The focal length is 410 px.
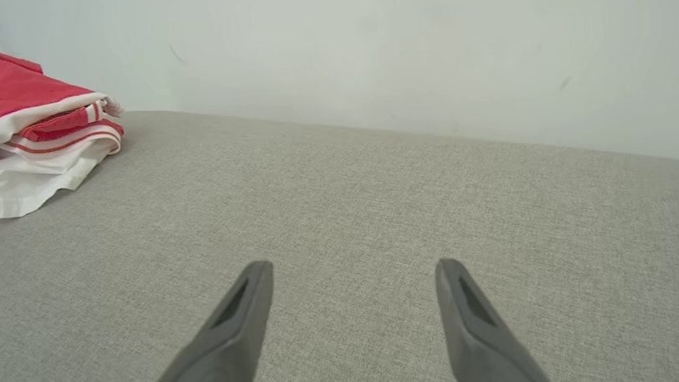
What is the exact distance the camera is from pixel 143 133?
0.47 meters

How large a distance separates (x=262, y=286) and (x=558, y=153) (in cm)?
31.8

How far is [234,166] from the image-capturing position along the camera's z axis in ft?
1.20

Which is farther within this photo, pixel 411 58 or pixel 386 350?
pixel 411 58

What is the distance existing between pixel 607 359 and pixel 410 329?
3.59 inches

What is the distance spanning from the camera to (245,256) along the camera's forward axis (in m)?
0.26

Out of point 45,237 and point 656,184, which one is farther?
point 45,237

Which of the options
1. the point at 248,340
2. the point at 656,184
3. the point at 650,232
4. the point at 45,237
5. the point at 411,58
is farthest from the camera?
the point at 411,58

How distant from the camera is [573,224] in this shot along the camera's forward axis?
9.68 inches

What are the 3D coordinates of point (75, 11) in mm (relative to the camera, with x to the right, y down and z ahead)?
(-444, -302, 728)

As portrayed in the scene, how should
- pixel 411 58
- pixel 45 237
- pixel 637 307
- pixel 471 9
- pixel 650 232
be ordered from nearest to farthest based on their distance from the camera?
pixel 637 307, pixel 650 232, pixel 45 237, pixel 471 9, pixel 411 58

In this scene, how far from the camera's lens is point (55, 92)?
0.41 m

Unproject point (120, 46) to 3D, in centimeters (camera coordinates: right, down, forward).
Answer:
(-36.8, -24.3, 72.7)

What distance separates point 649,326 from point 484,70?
1.164 ft

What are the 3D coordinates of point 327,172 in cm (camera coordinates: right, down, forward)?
(-0.9, -1.5, 33.7)

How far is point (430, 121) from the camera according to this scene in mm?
537

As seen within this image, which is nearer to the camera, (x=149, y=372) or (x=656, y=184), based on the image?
(x=149, y=372)

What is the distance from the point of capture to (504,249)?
0.24 metres

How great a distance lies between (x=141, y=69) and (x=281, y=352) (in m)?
0.68

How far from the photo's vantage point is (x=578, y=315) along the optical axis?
0.19 meters

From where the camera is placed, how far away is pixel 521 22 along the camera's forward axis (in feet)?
1.40

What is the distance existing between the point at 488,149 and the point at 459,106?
0.559ft
